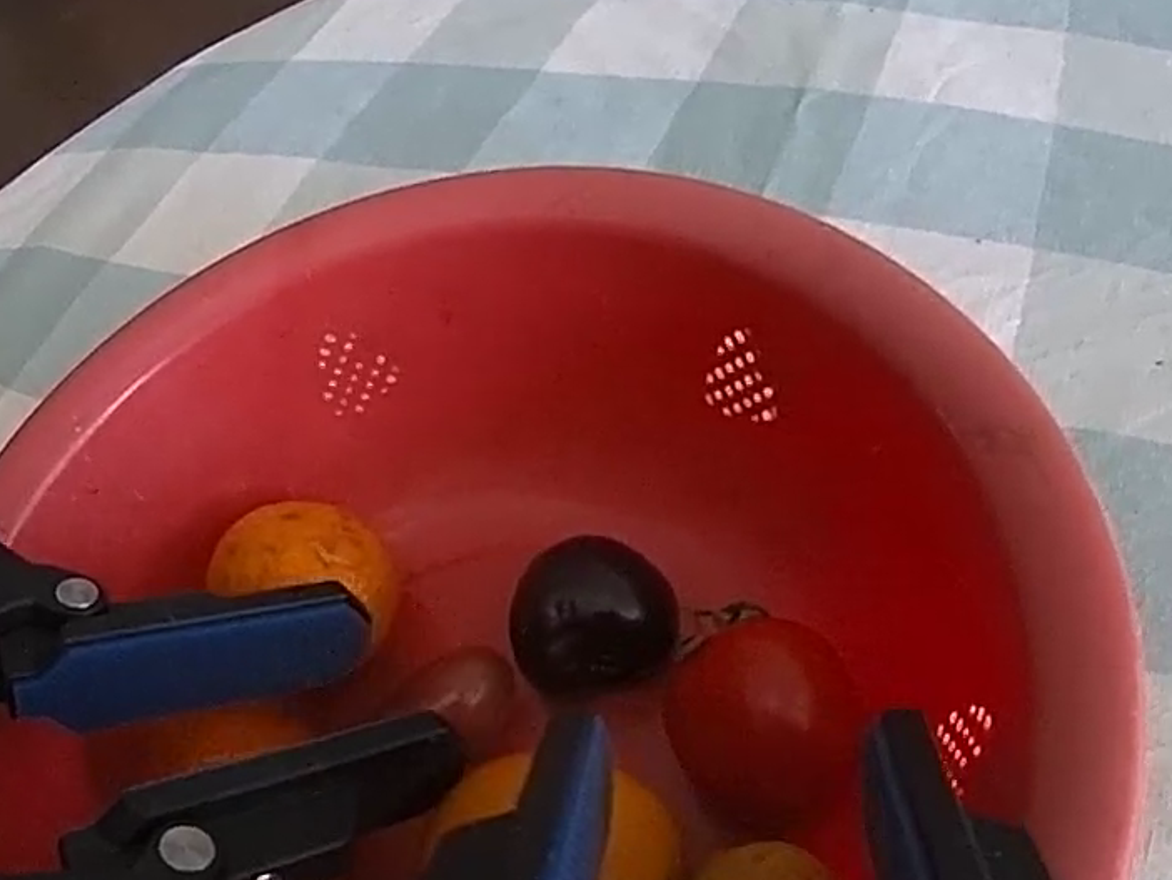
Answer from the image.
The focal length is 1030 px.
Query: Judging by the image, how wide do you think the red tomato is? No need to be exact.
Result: roughly 3 cm
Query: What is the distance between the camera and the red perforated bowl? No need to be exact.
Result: roughly 20 cm
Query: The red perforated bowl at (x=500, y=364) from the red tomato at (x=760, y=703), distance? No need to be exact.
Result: roughly 9 cm
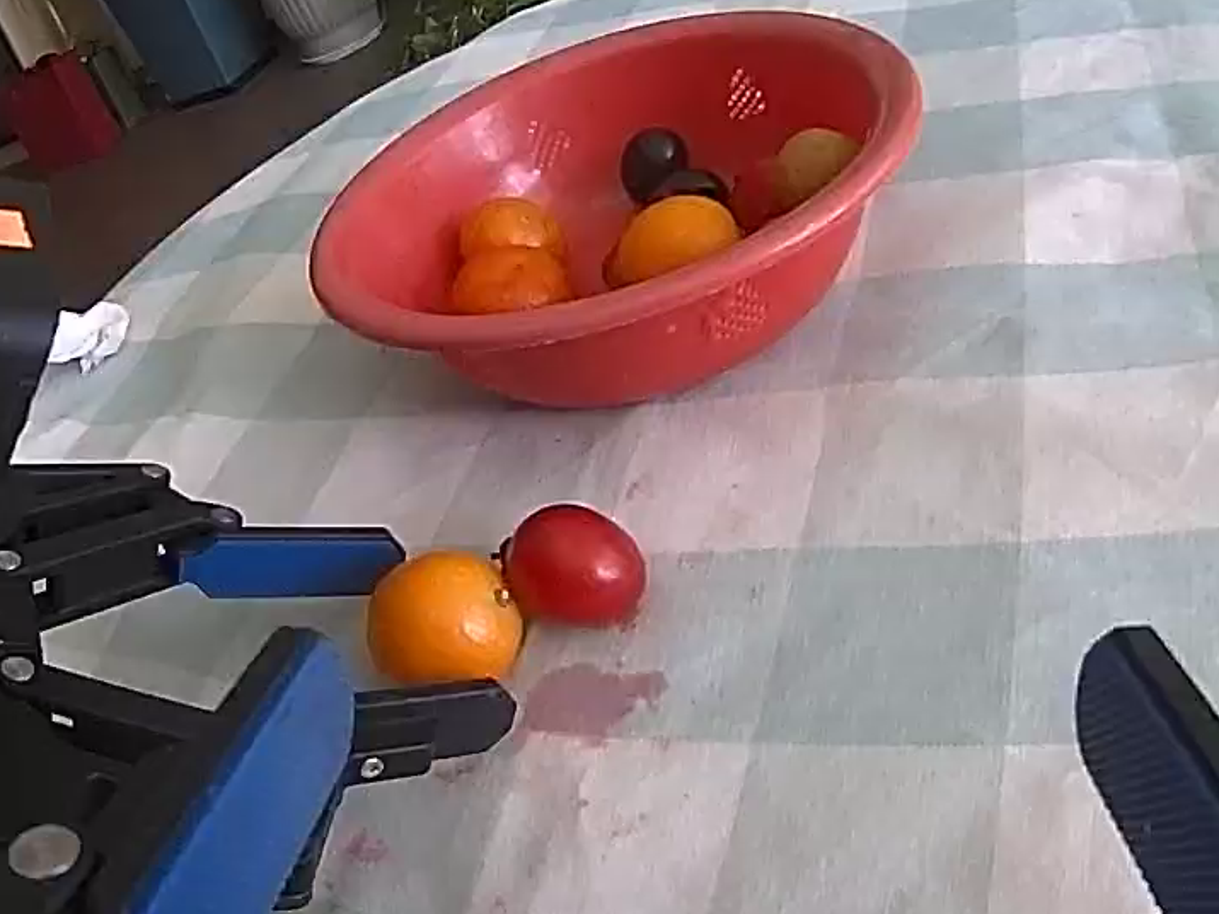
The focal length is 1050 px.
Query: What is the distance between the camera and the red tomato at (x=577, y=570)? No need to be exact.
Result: roughly 23 cm
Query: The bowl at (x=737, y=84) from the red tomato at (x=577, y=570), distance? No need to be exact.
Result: roughly 21 cm
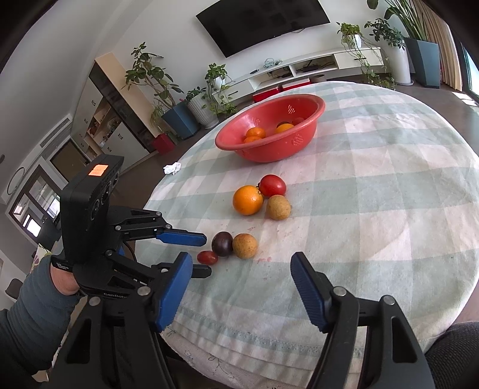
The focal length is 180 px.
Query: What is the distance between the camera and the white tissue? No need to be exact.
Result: roughly 45 cm
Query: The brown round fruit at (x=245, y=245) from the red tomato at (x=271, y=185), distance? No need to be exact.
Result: roughly 8 cm
